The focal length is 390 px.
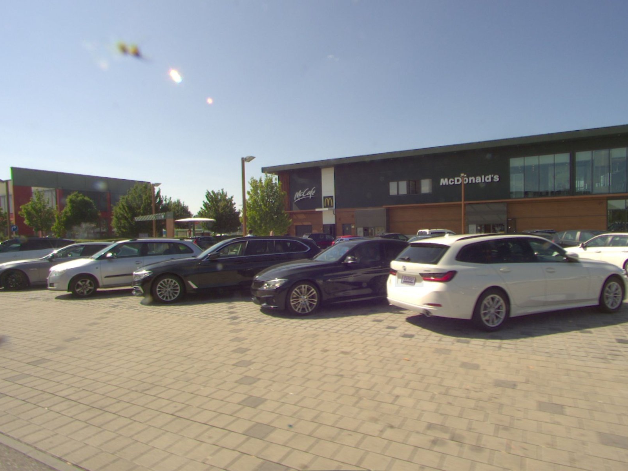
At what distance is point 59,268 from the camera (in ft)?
35.1

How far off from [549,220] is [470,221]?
6.82 metres

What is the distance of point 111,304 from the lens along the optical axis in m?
9.36

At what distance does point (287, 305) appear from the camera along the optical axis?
7208mm

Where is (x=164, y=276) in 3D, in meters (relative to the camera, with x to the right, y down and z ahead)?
(-3.44, 0.91, 9.16)

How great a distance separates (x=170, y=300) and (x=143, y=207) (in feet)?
97.9

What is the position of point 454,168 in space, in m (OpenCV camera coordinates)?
(14.05, -6.41, 37.76)

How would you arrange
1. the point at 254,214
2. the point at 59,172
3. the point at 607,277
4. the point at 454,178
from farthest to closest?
the point at 59,172, the point at 454,178, the point at 254,214, the point at 607,277

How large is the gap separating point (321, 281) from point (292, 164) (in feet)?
128

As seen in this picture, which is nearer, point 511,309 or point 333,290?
point 511,309

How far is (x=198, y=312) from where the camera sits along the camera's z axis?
799 centimetres

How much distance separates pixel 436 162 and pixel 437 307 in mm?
35752

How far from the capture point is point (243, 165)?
22.6 meters

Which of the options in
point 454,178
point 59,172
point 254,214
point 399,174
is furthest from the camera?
point 59,172

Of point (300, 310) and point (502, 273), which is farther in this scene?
point (300, 310)

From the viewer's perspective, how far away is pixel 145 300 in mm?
9713

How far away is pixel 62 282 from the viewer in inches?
412

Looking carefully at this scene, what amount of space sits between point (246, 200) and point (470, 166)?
24.1 meters

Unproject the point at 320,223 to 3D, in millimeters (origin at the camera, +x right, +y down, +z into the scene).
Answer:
(895, -1347, 45665)

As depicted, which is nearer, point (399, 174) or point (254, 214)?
point (254, 214)

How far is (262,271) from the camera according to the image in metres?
8.28

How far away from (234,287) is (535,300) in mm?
6634

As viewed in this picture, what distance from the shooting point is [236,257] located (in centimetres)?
964
